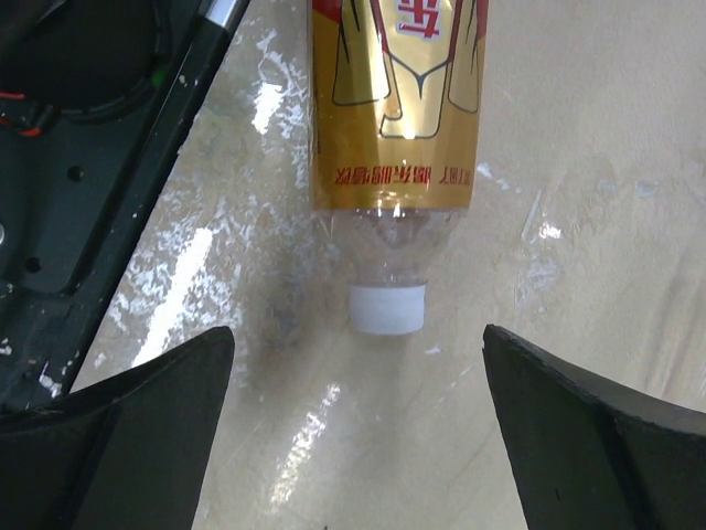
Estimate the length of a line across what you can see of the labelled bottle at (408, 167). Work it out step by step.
True size ≈ 5.7 cm
Edges: (312, 167), (473, 167)
Size in pixels = 473 - 312 = 161 px
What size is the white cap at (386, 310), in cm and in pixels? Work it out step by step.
True size ≈ 2.9 cm
Edges: (350, 310), (424, 310)
Size in pixels = 424 - 350 = 74 px
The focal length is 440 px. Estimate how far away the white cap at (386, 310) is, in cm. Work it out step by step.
Depth = focal length · true size / size in pixels = 440 · 2.9 / 74 = 17.2 cm
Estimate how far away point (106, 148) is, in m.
0.173
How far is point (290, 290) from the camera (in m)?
0.197
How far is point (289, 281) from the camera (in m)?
0.197
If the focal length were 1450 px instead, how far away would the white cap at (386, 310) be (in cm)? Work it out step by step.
Depth = focal length · true size / size in pixels = 1450 · 2.9 / 74 = 56.8 cm
